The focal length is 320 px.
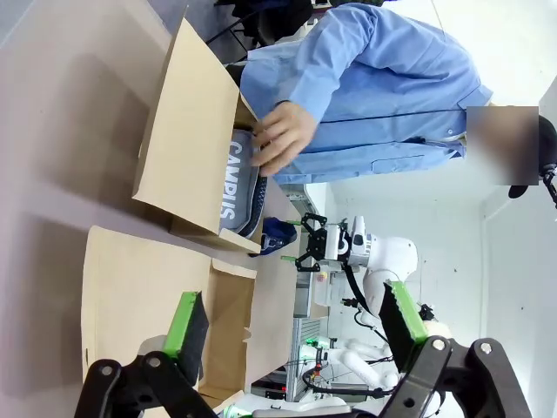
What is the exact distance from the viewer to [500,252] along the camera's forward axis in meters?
3.126

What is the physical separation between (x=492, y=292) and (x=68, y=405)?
4.133 metres

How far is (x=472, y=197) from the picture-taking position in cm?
362.4

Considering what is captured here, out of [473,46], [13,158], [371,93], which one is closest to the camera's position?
[13,158]

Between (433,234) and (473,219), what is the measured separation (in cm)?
61.9

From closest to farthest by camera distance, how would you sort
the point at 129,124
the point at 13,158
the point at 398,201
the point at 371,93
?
the point at 13,158 → the point at 129,124 → the point at 371,93 → the point at 398,201

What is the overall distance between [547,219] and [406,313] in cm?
336.3

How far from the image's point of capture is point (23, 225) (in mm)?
232

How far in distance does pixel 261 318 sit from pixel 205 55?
2.244 ft

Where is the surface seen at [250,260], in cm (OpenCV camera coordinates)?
(-6.9, 11.6, 76.7)

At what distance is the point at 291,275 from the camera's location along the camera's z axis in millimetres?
1147

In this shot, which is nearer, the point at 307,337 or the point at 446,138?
the point at 446,138

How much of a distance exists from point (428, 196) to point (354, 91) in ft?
12.115

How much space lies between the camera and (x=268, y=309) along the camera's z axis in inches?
35.53

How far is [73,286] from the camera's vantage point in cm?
29.0

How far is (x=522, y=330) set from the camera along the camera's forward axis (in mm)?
2361

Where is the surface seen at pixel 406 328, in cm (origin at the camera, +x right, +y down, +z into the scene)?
(4.7, 4.3, 10.5)

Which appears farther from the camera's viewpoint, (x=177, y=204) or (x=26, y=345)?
(x=177, y=204)

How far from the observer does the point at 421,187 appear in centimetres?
378.5

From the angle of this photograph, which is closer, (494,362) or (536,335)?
(494,362)

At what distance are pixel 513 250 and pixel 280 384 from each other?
2.863 metres

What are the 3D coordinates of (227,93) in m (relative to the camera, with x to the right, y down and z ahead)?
(-0.077, -0.181, 0.450)

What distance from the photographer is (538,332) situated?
210.0 cm
